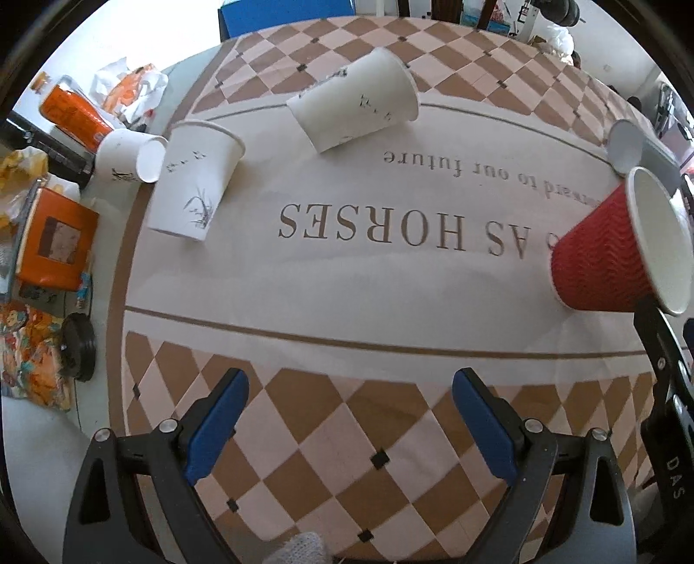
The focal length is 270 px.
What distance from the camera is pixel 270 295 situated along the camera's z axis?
0.20 metres

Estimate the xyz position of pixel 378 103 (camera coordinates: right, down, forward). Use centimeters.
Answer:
(2.1, -14.0, 15.8)

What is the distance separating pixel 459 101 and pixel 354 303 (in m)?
0.24

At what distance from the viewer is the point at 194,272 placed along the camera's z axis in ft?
0.68

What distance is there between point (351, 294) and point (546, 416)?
19.2cm

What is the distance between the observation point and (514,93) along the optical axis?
20.3 cm

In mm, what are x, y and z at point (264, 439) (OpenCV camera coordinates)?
(-66, 113, 179)

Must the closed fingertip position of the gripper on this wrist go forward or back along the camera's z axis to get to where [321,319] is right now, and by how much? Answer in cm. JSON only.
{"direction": "forward", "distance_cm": 5.8}

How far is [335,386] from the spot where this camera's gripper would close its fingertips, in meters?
0.06

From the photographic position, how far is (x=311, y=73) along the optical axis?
23.1 centimetres

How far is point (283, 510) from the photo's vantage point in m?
0.17

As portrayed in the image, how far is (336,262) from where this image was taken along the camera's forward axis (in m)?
0.19

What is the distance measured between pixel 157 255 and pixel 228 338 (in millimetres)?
123

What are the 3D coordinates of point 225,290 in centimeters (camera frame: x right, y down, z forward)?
(-10.0, -0.3, 20.0)

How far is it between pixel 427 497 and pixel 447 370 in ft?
0.36

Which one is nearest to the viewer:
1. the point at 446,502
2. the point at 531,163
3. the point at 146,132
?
the point at 446,502

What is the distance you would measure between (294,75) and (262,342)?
30.0 cm

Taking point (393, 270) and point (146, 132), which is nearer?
point (393, 270)

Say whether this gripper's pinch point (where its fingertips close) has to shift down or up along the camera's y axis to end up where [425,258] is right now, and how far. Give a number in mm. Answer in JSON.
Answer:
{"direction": "up", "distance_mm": 61}

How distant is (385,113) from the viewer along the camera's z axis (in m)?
0.17

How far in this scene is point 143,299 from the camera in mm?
210

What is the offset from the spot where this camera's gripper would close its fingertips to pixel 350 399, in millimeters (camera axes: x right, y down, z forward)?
(1, 39, 47)

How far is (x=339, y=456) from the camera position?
0.17 metres

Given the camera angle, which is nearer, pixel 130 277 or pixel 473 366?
pixel 473 366

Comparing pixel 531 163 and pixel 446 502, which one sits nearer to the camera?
pixel 446 502

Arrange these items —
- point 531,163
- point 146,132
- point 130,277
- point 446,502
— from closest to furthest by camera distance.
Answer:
point 446,502 → point 531,163 → point 130,277 → point 146,132

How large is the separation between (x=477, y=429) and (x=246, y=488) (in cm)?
20.1
